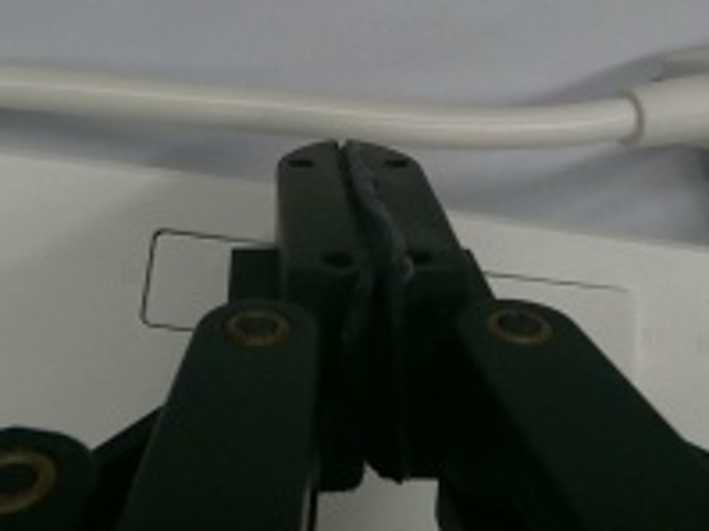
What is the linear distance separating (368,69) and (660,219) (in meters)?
0.063

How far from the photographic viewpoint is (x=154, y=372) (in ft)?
0.354

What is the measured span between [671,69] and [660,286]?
0.047 metres

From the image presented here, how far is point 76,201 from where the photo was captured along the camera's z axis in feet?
0.357

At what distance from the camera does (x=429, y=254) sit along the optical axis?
81 millimetres

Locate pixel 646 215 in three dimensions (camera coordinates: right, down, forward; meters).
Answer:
(0.056, -0.010, 0.154)

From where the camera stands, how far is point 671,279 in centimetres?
12.5

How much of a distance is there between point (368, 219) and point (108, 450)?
0.039 metres

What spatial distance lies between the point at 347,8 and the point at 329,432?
9.3 centimetres

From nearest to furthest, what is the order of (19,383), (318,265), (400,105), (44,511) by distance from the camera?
(44,511)
(318,265)
(19,383)
(400,105)

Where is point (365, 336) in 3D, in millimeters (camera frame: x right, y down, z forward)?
(1, 7, 83)

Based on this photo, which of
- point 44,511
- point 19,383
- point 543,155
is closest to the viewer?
point 44,511

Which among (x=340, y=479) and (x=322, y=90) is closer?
(x=340, y=479)

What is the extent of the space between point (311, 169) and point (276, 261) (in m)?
0.016

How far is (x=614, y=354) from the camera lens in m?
0.122

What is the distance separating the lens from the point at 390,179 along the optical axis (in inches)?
3.74

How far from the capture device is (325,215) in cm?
8.9

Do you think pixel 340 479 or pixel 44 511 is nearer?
pixel 44 511

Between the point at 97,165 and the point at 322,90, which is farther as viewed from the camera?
the point at 322,90

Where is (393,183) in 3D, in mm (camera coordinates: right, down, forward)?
(5, -10, 94)

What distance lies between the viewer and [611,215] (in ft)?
0.501

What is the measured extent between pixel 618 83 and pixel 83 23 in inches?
4.14

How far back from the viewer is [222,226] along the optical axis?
0.112 metres
